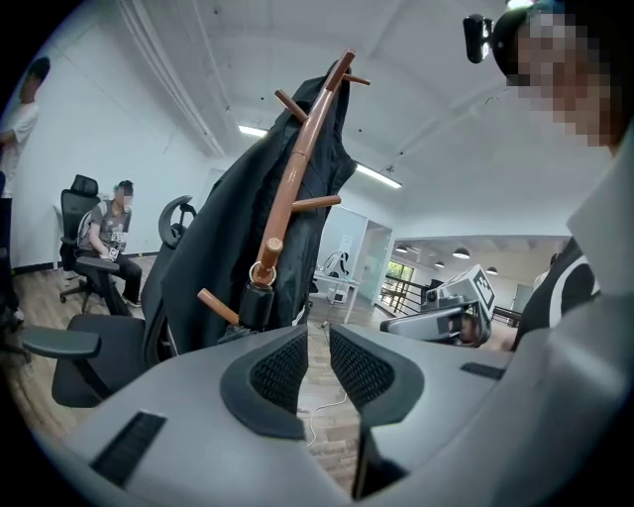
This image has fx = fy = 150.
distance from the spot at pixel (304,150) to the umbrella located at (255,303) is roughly 25 centimetres
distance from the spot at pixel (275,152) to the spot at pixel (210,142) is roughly 394 centimetres
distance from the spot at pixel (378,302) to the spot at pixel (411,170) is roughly 373 centimetres
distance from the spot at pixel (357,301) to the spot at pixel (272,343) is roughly 442 centimetres
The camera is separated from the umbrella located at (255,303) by 18 centimetres.
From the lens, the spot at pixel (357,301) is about 413 centimetres away.
